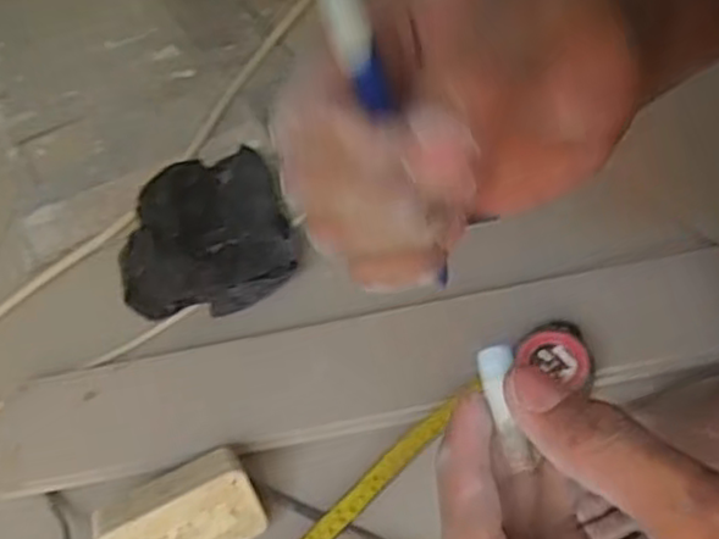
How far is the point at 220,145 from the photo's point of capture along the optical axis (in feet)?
2.806

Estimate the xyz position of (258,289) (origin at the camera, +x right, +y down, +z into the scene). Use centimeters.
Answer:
(-8.5, 1.8, 71.1)

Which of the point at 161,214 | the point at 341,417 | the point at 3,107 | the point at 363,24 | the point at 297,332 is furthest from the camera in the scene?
the point at 3,107

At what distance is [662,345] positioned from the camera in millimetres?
624

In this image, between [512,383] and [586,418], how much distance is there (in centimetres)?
2.4

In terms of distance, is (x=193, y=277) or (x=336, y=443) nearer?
(x=336, y=443)

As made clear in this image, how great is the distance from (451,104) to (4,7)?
96.6cm

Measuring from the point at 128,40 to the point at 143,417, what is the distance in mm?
537

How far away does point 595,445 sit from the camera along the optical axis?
0.707ft

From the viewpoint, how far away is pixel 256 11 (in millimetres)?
1035

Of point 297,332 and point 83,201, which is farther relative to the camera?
point 83,201

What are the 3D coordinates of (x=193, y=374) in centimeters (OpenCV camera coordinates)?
(-13.0, 8.4, 65.6)

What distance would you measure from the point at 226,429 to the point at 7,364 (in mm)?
221

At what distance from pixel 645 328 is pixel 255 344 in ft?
1.001

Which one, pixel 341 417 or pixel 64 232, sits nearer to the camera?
pixel 341 417

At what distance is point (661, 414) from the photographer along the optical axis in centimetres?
57.4

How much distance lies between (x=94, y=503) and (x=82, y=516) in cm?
1.3

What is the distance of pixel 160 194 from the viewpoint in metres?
0.777

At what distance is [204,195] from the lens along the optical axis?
2.555 feet

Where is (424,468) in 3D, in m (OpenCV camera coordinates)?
(0.048, 0.149, 0.613)

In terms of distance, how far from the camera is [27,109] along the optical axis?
3.040 ft

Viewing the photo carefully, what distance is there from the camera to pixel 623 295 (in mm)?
657

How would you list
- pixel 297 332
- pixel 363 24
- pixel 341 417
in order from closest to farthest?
pixel 363 24 < pixel 341 417 < pixel 297 332
